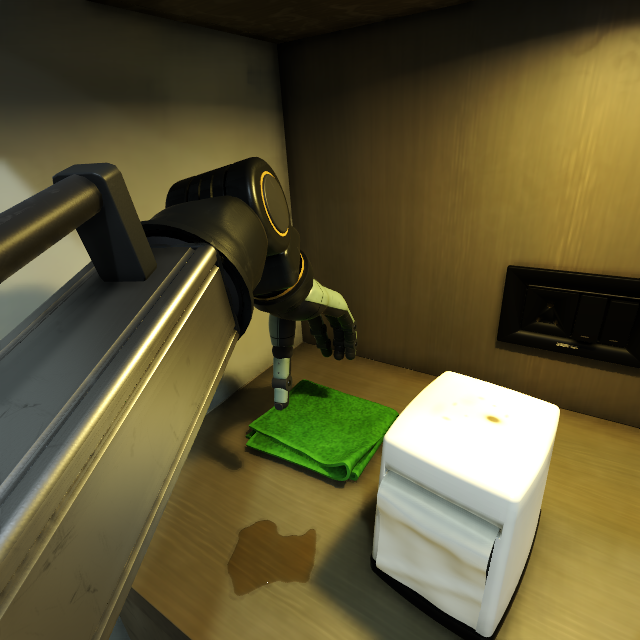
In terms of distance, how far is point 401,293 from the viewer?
0.610 metres

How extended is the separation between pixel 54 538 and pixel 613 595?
42.4 cm

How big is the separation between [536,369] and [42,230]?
578 mm

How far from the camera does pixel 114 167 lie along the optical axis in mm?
148

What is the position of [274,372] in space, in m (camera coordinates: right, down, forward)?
(-0.048, 0.056, 0.417)

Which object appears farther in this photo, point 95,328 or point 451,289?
point 451,289

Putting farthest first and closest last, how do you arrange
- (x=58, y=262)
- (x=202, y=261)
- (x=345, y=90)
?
(x=345, y=90) > (x=58, y=262) > (x=202, y=261)

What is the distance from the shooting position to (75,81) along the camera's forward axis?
359 millimetres

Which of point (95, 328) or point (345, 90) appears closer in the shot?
point (95, 328)

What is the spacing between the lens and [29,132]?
337 mm

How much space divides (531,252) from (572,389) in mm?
196

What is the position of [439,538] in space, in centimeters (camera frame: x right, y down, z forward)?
(8.5, 15.5, 28.0)

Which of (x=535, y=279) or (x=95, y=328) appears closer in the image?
(x=95, y=328)

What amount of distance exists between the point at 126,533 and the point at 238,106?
0.535 metres

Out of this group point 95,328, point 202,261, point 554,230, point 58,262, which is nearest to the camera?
point 95,328

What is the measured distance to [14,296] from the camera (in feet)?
1.148

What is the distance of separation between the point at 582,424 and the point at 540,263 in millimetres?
218

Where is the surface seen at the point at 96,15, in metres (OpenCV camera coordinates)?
(-0.206, -0.281, 0.364)

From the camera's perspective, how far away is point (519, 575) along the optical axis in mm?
325

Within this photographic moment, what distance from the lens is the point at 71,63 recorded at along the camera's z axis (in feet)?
1.162

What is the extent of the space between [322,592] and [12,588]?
0.320m

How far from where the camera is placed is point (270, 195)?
0.885ft

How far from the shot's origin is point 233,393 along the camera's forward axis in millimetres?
621
